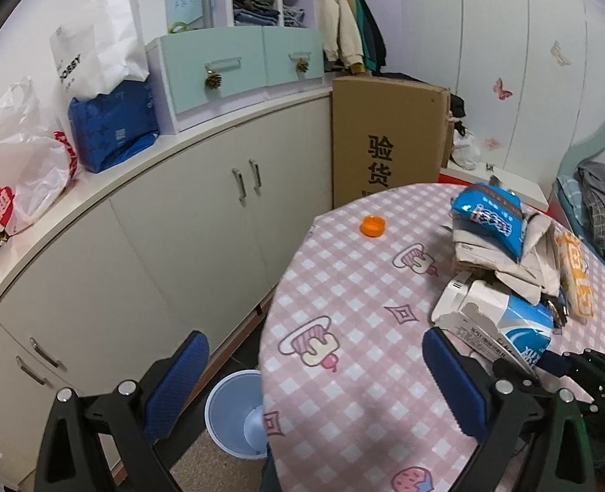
In this picture, how far from the camera is the surface at (498, 101) in cm? Roughly is fine. Just the number. 99
Ranking the surface at (258, 303) and the carton at (494, 326) by distance from the camera, which comes out farther? surface at (258, 303)
Relative to the camera, is the orange cap at (372, 225) farther off than the light blue bin at (239, 413)? True or false? false
I need to know which is nearer the camera, the tall cardboard box at (386, 137) or the blue bag at (114, 128). blue bag
